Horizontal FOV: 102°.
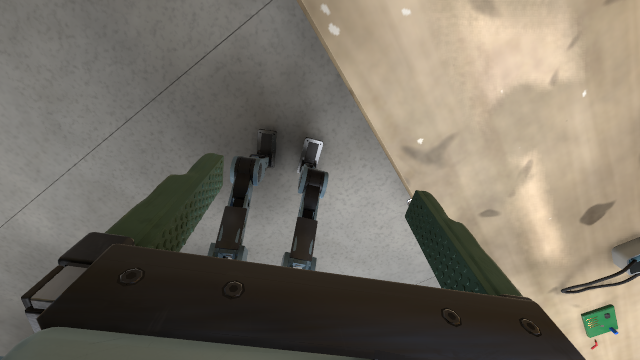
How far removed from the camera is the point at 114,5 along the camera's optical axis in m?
1.020

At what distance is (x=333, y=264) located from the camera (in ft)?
5.482

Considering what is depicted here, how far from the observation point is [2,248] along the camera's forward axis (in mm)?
1573

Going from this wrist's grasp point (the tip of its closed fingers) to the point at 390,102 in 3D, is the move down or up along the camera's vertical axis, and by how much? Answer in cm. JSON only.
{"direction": "up", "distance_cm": 10.7}

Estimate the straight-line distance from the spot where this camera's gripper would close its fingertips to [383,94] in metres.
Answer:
0.235

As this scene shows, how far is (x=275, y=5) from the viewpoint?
1.027 metres

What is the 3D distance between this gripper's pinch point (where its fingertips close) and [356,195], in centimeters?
130.1

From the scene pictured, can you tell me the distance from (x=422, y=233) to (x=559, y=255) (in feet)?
1.713

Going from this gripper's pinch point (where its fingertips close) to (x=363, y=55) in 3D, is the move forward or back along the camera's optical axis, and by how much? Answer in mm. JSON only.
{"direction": "forward", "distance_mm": 166}

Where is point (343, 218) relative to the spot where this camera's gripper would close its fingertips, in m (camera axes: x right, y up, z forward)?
(0.136, -0.219, 1.353)

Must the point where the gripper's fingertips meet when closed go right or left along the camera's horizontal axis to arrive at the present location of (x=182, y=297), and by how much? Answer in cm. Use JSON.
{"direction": "left", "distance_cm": 2.8}

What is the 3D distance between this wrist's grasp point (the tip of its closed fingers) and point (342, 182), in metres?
1.250

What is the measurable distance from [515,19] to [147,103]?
1.364 m

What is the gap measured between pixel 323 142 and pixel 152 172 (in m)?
0.904

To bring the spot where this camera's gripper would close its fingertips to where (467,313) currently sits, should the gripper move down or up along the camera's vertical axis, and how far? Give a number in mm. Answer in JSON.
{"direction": "down", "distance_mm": 28}

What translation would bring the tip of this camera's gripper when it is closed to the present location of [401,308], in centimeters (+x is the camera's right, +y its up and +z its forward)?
(1.9, -2.5, -9.2)

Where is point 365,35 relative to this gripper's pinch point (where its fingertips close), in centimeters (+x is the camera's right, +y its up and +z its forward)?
(5.4, 17.6, 15.6)

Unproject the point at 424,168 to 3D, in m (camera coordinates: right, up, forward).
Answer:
(0.157, 0.017, 0.390)

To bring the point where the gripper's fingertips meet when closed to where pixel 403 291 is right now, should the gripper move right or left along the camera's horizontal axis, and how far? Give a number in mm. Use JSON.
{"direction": "right", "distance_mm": 21}

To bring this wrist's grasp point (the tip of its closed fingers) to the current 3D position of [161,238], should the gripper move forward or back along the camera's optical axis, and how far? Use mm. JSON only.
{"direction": "back", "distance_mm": 67}
